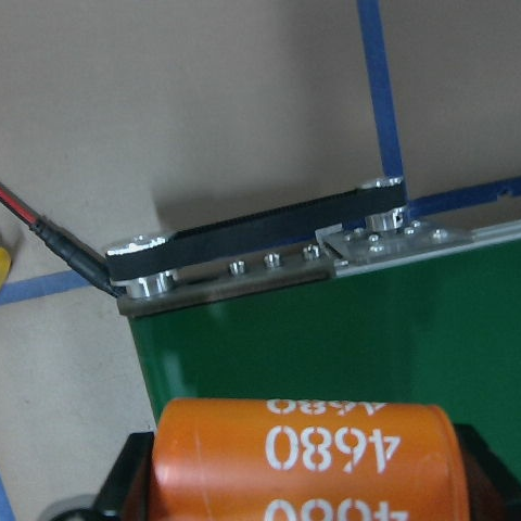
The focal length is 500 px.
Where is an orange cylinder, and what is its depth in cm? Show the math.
Location: (243, 460)
Opposite edges: (153, 460), (461, 460)
Size in pixels = 461 - 153 = 308 px
Physical size ≈ 7.8 cm
Depth = focal length · physical size / size in pixels = 500 · 7.8 / 308 = 12.7 cm
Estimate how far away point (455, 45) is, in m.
0.238
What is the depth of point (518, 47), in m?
0.240
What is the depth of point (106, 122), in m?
0.236
